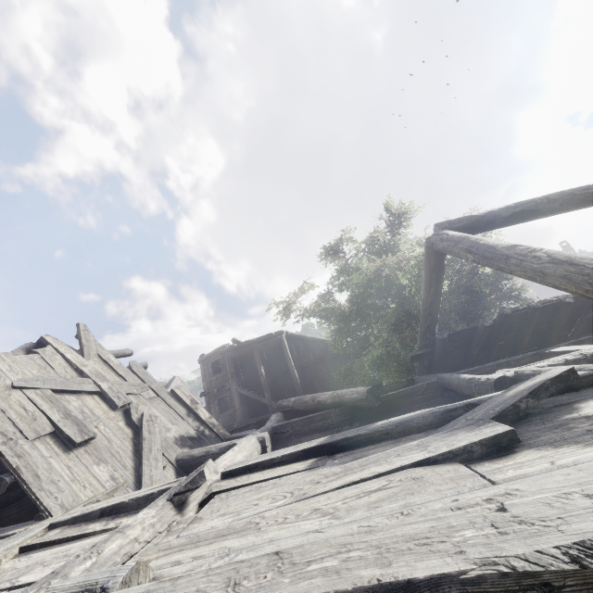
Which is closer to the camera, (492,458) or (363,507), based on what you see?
(363,507)

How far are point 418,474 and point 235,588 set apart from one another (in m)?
1.35

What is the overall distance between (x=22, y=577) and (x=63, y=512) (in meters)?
1.79

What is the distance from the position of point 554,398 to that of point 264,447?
4436mm

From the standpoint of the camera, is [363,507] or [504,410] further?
[504,410]

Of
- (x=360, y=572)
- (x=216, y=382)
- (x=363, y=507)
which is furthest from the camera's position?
(x=216, y=382)

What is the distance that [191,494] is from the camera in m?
2.69

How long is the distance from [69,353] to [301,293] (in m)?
9.86

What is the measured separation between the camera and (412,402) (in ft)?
23.0

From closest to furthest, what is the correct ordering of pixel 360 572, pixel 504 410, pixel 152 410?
pixel 360 572 → pixel 504 410 → pixel 152 410

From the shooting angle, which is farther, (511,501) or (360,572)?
(511,501)

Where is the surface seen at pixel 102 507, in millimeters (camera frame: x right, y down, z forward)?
(-2243, 2436, 3426)

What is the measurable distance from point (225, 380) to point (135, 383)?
1615 centimetres

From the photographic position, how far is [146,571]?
5.24ft

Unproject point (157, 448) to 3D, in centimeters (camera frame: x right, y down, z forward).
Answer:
(-260, 284, 552)

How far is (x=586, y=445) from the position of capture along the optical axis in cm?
184

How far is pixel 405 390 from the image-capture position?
7086 mm

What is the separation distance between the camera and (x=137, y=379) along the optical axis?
7195 millimetres

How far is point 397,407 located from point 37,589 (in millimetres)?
6774

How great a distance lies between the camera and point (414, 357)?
8273 mm

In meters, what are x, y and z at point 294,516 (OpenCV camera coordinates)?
(-0.01, 1.42, 1.92)

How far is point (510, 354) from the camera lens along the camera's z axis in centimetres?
925

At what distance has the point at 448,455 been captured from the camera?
6.90 ft
